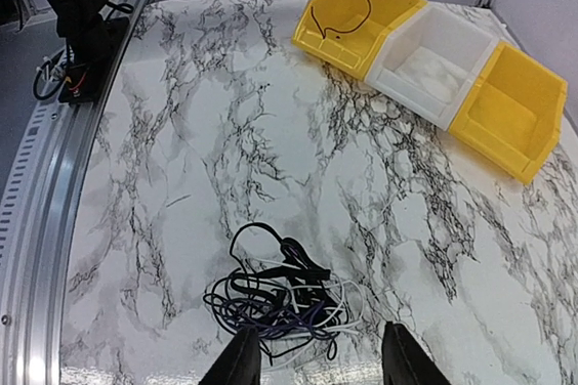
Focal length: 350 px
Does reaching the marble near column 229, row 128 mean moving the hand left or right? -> Left for the marble.
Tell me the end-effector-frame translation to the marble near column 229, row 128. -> You'd move 10.6 cm to the left, 5.2 cm down and 32.2 cm forward.
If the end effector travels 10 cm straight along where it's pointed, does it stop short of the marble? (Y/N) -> Y
